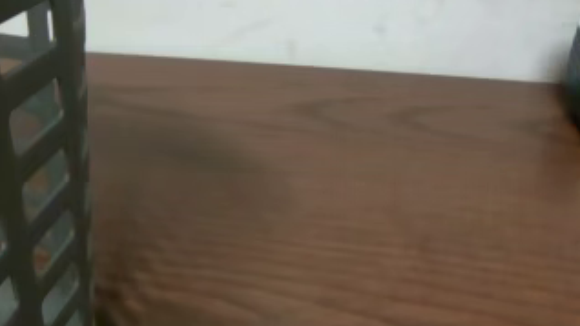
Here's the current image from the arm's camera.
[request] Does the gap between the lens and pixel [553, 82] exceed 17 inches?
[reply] Yes.
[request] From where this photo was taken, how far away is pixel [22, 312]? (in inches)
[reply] The camera is 7.1 inches from pixel [22, 312].
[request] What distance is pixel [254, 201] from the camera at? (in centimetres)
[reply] Close to 40.4 centimetres.
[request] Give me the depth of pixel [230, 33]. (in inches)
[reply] Its depth is about 23.4 inches.
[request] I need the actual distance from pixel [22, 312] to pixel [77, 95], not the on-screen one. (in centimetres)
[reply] That's roughly 6.7 centimetres.
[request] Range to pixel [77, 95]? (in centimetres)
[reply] The camera is 18.3 centimetres from pixel [77, 95].
